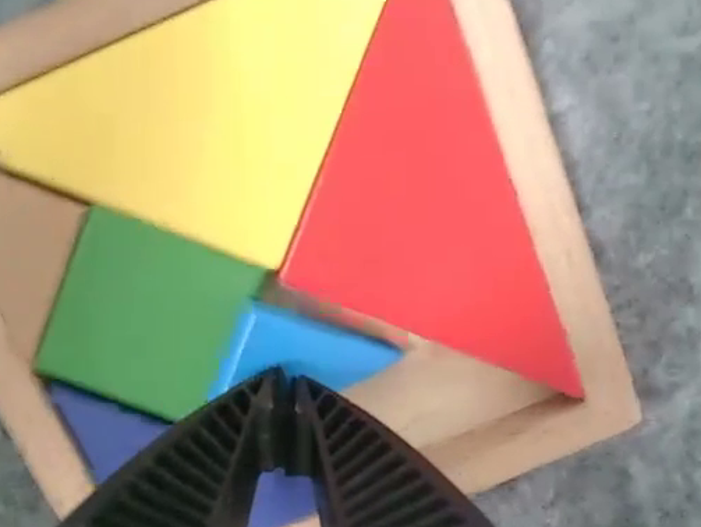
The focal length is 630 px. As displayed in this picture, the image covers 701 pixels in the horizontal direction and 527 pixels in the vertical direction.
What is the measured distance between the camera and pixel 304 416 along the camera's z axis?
11.6 centimetres

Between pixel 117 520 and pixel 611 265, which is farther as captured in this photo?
pixel 611 265

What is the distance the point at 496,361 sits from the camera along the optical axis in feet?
0.42

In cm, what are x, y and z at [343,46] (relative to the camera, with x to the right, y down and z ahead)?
(-0.1, -4.0, 11.7)

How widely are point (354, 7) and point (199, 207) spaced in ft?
0.15

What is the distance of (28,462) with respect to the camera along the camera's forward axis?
0.12 metres

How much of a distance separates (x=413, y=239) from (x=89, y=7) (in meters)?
0.07

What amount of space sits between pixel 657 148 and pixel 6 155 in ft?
0.42

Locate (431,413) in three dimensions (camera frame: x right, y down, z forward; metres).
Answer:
(0.018, 0.033, 0.137)

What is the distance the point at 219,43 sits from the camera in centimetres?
11.6

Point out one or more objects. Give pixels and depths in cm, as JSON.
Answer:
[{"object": "green square", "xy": [145, 314], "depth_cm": 12.1}, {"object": "large red triangle", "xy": [432, 220], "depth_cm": 12.3}, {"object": "large yellow triangle", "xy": [194, 110], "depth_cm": 11.7}]

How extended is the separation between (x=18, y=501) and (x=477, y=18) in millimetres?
138

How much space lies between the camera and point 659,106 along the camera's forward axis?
13.3cm

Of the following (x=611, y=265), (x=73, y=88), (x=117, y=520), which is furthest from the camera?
(x=611, y=265)

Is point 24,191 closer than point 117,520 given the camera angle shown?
No

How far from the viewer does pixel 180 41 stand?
0.378 ft

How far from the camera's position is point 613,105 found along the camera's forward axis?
0.13 m

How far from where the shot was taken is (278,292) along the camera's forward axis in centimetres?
12.8
